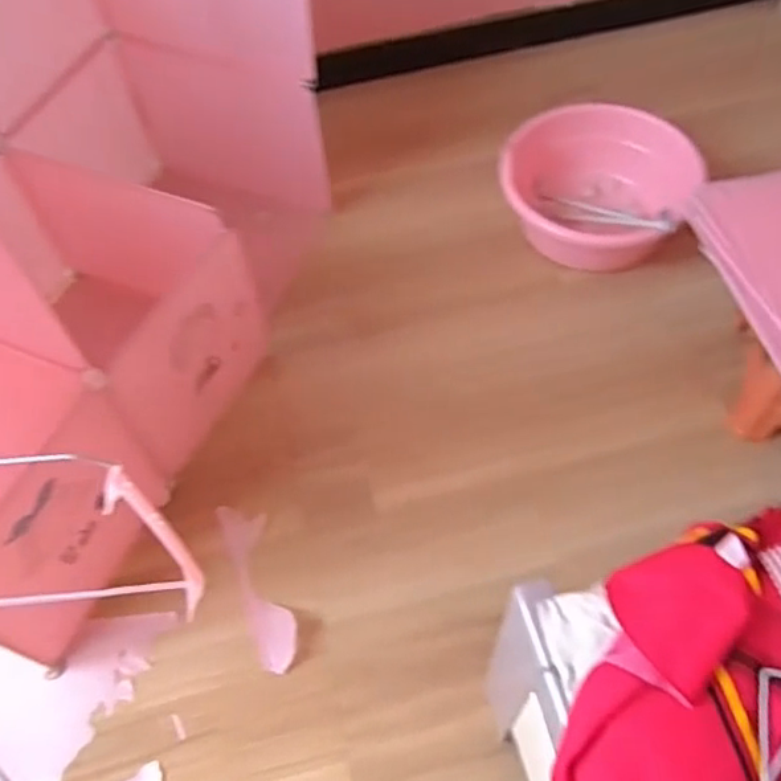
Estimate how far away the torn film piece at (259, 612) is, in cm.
129.0
